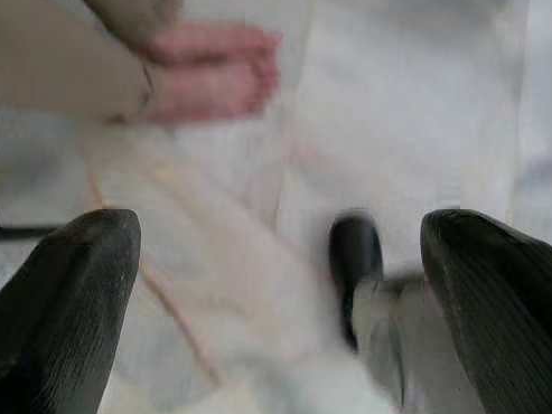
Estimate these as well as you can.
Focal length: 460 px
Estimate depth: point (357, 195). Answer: 69.0 cm
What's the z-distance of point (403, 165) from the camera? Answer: 69.1 cm
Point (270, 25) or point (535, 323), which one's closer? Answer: Point (535, 323)
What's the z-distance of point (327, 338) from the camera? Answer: 66.5 cm
